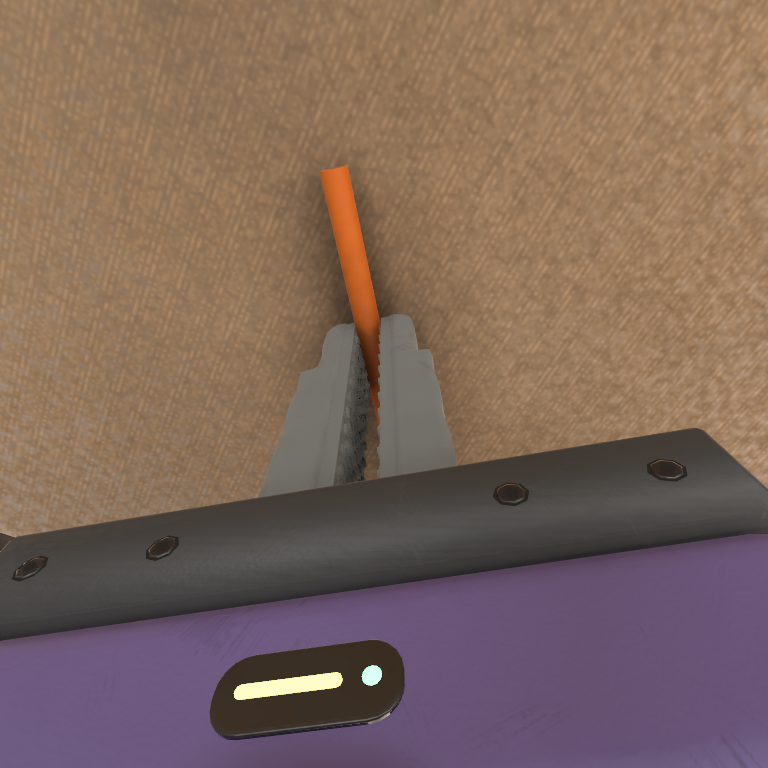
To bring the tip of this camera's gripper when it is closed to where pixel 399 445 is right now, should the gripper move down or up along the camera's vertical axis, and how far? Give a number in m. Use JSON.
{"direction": "down", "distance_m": 0.026}

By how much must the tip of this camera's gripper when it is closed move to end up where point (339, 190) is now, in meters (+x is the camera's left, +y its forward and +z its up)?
(0.010, -0.033, 0.046)

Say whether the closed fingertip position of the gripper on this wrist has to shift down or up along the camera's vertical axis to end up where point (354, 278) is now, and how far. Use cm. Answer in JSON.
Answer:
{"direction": "up", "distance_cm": 2.2}

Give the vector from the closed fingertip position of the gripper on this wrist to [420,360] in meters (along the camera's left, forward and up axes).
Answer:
(-0.014, -0.047, -0.006)

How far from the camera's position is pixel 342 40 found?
0.491ft

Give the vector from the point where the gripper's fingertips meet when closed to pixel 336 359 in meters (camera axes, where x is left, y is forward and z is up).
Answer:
(0.011, -0.035, -0.005)

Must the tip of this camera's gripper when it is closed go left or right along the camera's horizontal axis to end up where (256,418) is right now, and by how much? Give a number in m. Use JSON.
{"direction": "left", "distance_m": 0.050}

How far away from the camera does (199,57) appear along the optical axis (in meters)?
0.15

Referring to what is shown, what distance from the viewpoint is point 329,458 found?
0.10 m

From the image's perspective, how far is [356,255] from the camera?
0.529 feet

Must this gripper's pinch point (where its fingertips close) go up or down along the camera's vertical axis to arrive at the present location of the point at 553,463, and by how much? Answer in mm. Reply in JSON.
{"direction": "down", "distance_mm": 24}

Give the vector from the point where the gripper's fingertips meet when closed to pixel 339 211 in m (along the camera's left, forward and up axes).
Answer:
(0.010, -0.030, 0.041)

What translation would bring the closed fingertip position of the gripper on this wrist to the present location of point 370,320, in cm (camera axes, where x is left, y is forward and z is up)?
(0.1, -1.4, 0.9)

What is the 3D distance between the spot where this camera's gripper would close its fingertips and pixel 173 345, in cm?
7.9

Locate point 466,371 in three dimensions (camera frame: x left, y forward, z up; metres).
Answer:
(-0.033, 0.199, 0.005)

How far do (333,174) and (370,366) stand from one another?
0.213 feet

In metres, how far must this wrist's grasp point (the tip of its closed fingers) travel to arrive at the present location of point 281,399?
0.05

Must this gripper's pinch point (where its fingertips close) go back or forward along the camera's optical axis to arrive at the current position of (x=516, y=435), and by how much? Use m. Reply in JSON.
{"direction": "forward", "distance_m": 0.028}
